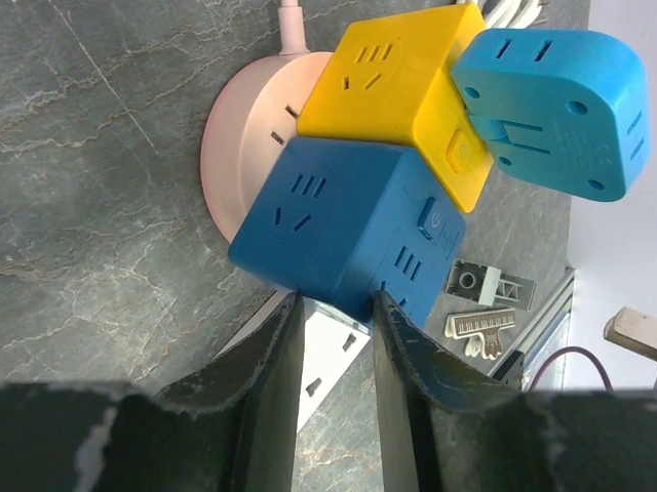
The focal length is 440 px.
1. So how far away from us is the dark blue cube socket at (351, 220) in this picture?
About 0.145 metres.
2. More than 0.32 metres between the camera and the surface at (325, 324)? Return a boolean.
False
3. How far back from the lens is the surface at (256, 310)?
About 0.223 metres.
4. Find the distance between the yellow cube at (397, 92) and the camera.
About 0.155 metres.
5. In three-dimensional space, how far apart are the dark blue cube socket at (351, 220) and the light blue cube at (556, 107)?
About 0.070 metres.
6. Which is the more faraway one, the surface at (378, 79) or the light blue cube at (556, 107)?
The surface at (378, 79).
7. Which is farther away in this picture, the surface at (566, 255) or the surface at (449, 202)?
The surface at (566, 255).
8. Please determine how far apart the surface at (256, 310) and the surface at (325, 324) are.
About 0.036 metres.
